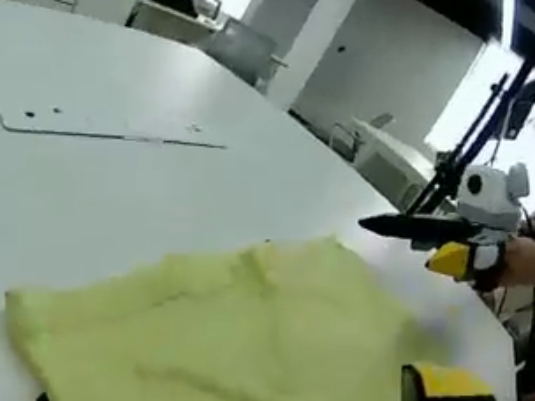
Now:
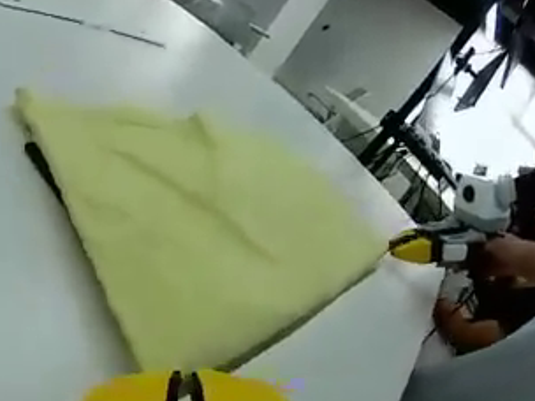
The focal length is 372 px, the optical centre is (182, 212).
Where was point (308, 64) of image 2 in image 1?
[326, 89]
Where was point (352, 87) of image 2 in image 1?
[377, 113]
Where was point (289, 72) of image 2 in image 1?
[306, 100]
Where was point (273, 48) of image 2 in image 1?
[291, 77]
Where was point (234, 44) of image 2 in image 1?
[256, 83]
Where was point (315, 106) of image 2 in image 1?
[340, 135]
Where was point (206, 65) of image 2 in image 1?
[275, 165]
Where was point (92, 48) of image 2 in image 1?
[153, 200]
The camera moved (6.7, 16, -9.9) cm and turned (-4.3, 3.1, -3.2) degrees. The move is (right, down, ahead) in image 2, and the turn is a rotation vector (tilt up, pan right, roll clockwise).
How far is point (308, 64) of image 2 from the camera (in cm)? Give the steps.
Match in image 1: (326, 89)
Lens distortion: too large to triangulate
Depth by eye ≈ 479.6 cm
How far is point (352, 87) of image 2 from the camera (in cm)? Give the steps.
Match in image 1: (377, 113)
Lens distortion: too large to triangulate
Depth by eye ≈ 445.5 cm
